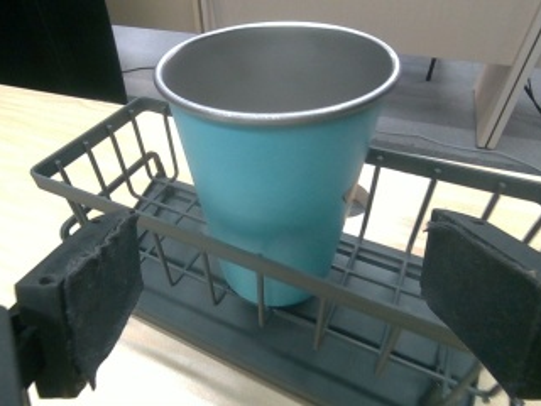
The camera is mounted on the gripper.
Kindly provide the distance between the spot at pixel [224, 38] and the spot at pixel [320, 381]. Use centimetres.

The distance is about 17.3 centimeters.

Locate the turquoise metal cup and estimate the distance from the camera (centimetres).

[278, 159], 11.3 centimeters

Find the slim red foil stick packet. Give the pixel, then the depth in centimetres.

I can't answer that: there isn't a slim red foil stick packet in the photo.

